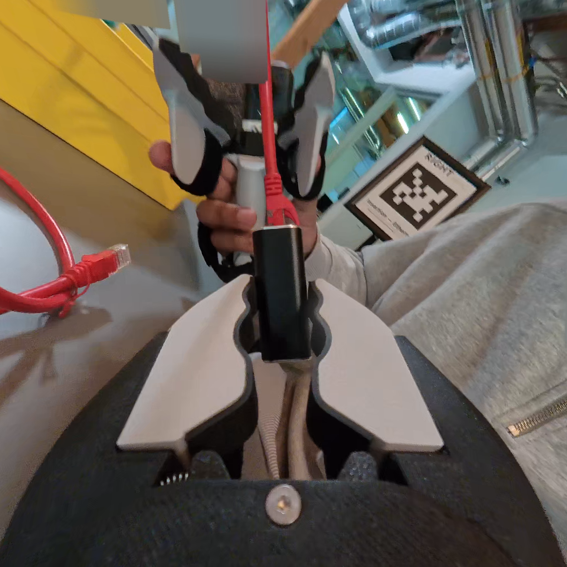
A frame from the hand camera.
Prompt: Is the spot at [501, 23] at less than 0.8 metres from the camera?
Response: no

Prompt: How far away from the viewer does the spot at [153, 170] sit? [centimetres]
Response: 32 centimetres

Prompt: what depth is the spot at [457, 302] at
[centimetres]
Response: 29 centimetres

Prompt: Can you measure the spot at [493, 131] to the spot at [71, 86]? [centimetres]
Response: 356 centimetres

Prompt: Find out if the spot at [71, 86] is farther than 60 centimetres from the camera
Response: no

